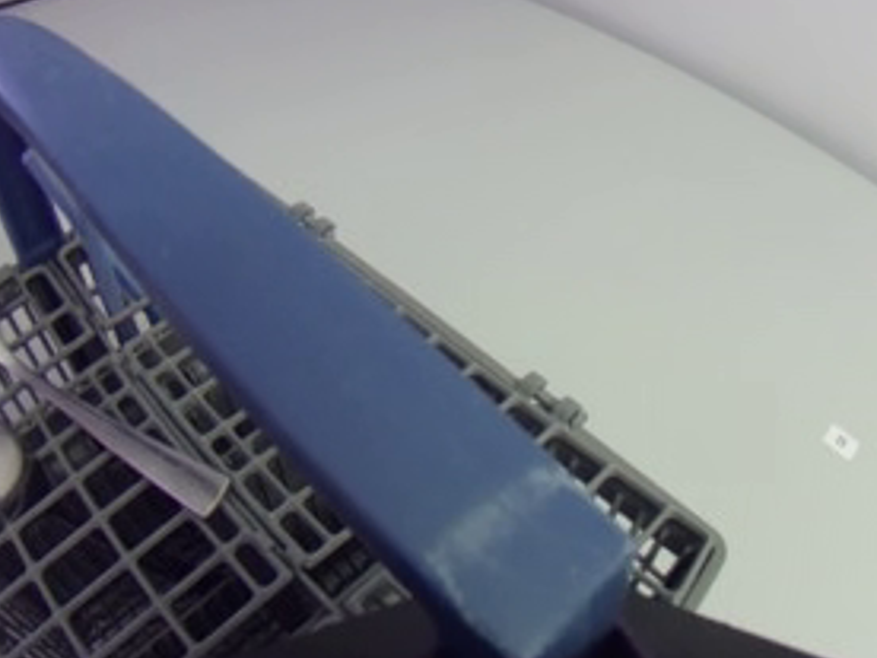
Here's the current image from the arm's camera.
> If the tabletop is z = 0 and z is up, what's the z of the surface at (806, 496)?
roughly 0.0 centimetres
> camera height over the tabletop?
roughly 26.8 centimetres
